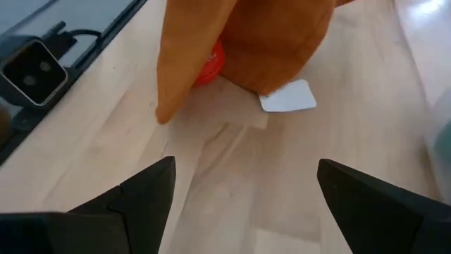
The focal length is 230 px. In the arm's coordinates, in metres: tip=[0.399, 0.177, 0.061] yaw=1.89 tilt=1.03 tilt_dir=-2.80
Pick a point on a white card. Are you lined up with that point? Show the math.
White card: at (288, 97)
Going straight down, the gripper lands at: (242, 210)
Error right in the picture: about 0.047 m
Error up in the picture: about 0.099 m
Picture right, in the arm's axes = (cos(yaw), sin(yaw)) = (cos(1.89), sin(1.89)) = (-0.314, 0.949)
Picture up, in the arm's axes = (-sin(yaw), cos(yaw)) = (-0.949, -0.314)
Move = error right * picture right + error up * picture up = 0.047 * (-0.314, 0.949) + 0.099 * (-0.949, -0.314) = (-0.109, 0.014) m
Target = tip + move = (0.399, 0.177) + (-0.109, 0.014) = (0.290, 0.191) m
Distance to move = sqrt((-0.109)^2 + 0.014^2) = 0.110 m
Lined up (within 0.02 m)? 0.110 >= 0.02, so no
